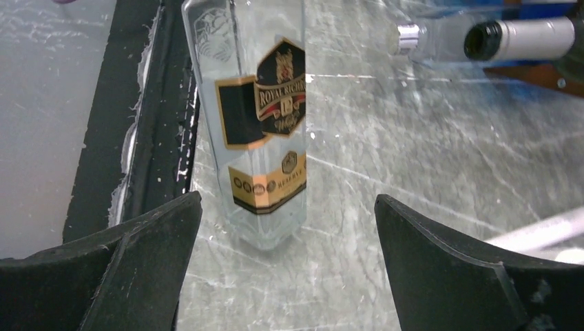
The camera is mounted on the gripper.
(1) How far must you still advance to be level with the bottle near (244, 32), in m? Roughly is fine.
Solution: 0.09m.
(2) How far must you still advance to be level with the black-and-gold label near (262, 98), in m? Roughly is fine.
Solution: 0.08m.
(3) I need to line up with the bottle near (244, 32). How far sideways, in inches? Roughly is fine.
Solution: Left: 1in.
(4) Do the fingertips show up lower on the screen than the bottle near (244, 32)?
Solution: Yes.
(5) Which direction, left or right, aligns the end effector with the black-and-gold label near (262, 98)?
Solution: Left.
